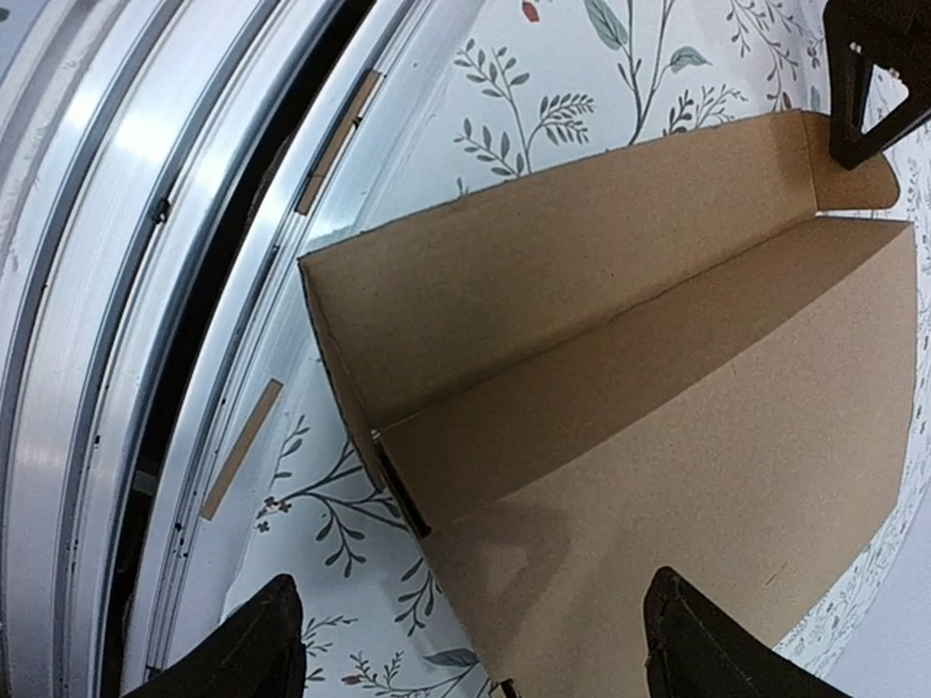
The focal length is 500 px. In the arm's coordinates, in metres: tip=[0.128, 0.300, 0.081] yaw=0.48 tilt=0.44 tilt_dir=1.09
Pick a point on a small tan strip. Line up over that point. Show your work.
Small tan strip: at (259, 413)
Spot straight below the gripper: (447, 560)
Offset right in the image ≈ -0.042 m
Offset up in the image ≈ 0.019 m
Image right, in the arm's axes = (cos(yaw), sin(yaw)) = (cos(0.48), sin(0.48)) = (0.887, 0.462)
Image up, in the arm's axes = (-sin(yaw), cos(yaw)) = (-0.462, 0.887)
Move = offset right × image right + offset up × image up = -0.042 × (0.887, 0.462) + 0.019 × (-0.462, 0.887) = (-0.046, -0.003) m
New position = tip + move = (0.128, 0.300) + (-0.046, -0.003) = (0.082, 0.297) m
Length of the move = √((-0.046)² + (-0.003)²) = 0.046 m
Lined up already (within 0.02 m)? 0.046 ≥ 0.02, so no
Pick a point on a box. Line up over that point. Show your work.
Box: at (618, 364)
Spot straight below the gripper: (447, 560)
Offset right in the image ≈ 0.065 m
Offset up in the image ≈ 0.035 m
Image right, in the arm's axes = (cos(yaw), sin(yaw)) = (cos(0.48), sin(0.48)) = (0.887, 0.462)
Image up, in the arm's axes = (-sin(yaw), cos(yaw)) = (-0.462, 0.887)
Move = offset right × image right + offset up × image up = 0.065 × (0.887, 0.462) + 0.035 × (-0.462, 0.887) = (0.041, 0.061) m
New position = tip + move = (0.128, 0.300) + (0.041, 0.061) = (0.169, 0.361) m
Length of the move = √(0.041² + 0.061²) = 0.073 m
Lined up already (within 0.02 m)? 0.073 ≥ 0.02, so no
